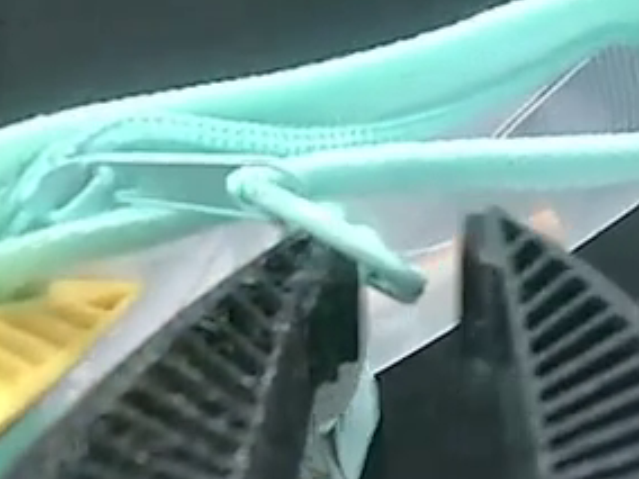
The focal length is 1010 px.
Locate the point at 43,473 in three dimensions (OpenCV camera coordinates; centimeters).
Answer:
(-2.3, 2.0, 9.5)

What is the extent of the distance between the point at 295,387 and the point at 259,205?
0.094 feet

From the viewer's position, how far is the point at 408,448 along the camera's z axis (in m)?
0.318

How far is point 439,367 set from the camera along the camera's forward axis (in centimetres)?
33.3

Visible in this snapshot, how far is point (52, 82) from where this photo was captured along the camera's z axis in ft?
1.243

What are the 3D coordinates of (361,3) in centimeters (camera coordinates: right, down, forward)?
(1.6, -9.8, 41.8)

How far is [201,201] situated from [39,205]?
0.067 ft

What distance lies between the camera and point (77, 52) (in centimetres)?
38.8

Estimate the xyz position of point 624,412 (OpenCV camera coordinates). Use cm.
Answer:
(2.9, 1.7, 9.5)

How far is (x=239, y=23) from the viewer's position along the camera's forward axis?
15.92 inches

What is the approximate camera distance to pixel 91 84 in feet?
1.249

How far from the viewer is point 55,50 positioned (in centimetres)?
38.7

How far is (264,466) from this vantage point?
102mm

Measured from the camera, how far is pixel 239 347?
4.31 inches

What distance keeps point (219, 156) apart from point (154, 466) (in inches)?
1.96
